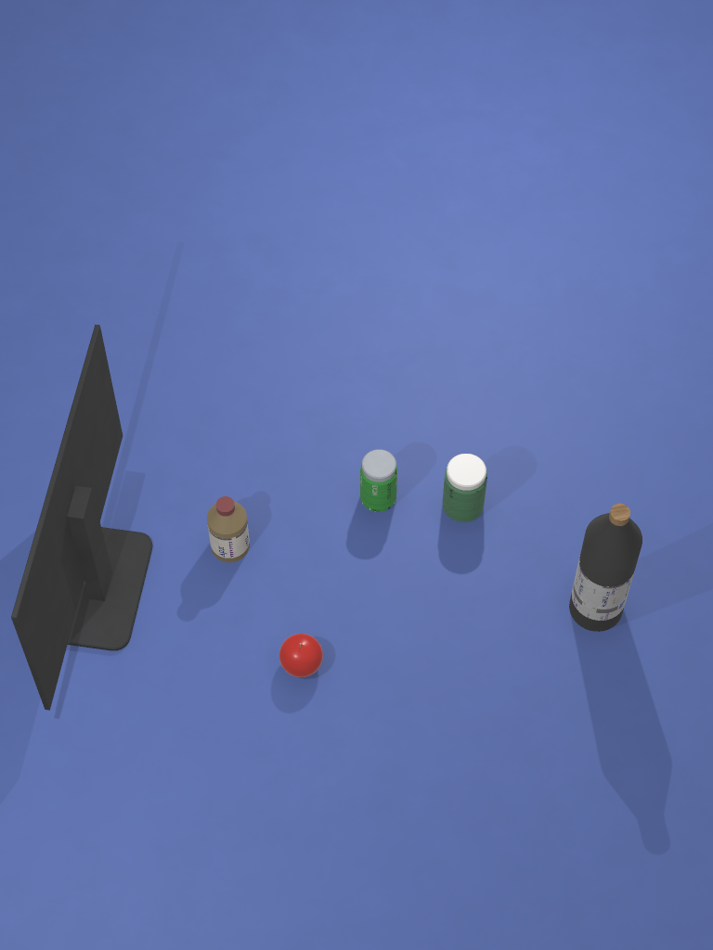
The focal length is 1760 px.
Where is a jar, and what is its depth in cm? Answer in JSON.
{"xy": [378, 481], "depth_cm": 289.2}
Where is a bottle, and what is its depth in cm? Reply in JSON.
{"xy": [228, 530], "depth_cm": 284.5}
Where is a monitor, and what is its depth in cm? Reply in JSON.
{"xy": [71, 545], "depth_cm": 270.6}
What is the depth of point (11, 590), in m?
2.900
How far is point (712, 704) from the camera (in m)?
2.795
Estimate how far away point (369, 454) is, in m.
2.908
